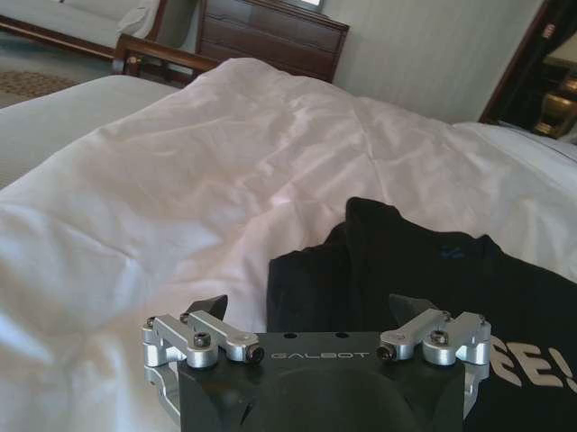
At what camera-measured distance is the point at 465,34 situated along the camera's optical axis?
310.0cm

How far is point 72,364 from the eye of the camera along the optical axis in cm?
24.5

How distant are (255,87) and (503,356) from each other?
1015mm

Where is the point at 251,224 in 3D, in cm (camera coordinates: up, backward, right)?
(-0.5, -43.9, -4.8)

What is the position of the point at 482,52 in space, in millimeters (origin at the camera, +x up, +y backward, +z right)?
(1508, -3161, 1727)

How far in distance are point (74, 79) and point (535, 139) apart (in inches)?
112.39

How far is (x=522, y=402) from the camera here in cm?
32.1

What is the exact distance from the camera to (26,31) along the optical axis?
8.359ft

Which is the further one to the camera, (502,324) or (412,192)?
(412,192)

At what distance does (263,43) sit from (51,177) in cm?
277.8

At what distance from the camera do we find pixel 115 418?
224 millimetres

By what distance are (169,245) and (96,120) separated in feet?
2.72

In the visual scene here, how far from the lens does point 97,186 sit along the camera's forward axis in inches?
14.09

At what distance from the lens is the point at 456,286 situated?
438 mm

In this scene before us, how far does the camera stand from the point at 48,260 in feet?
0.91

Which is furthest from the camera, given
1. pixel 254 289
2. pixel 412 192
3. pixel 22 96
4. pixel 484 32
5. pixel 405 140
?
pixel 484 32

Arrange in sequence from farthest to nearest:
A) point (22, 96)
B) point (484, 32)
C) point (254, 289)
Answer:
1. point (484, 32)
2. point (22, 96)
3. point (254, 289)

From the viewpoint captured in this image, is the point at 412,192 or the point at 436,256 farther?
the point at 412,192

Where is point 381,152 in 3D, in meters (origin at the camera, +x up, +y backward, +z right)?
(0.160, -0.837, 0.216)

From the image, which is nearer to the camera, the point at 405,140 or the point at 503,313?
the point at 503,313

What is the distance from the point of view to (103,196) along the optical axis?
1.153 feet

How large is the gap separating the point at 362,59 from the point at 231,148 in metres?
3.03

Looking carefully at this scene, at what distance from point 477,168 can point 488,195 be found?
0.21 m
